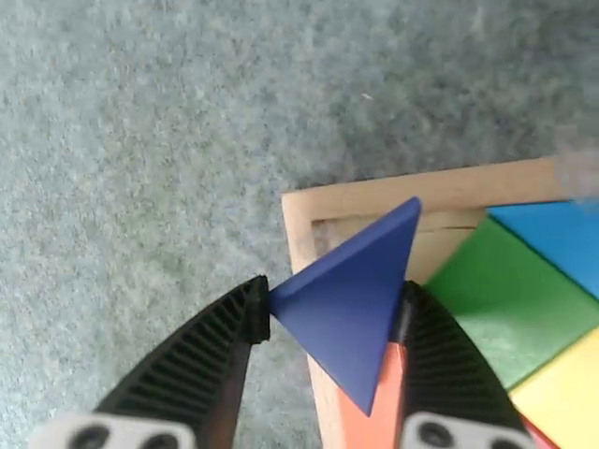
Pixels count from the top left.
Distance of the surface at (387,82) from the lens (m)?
It's 0.135m away.
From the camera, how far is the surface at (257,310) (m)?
I'd estimate 0.115m.
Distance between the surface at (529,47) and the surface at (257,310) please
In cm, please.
I'd say 10.0cm.
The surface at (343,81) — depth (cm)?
Maybe 14.3cm.
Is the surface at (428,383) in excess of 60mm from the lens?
yes
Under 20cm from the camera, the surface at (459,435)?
yes
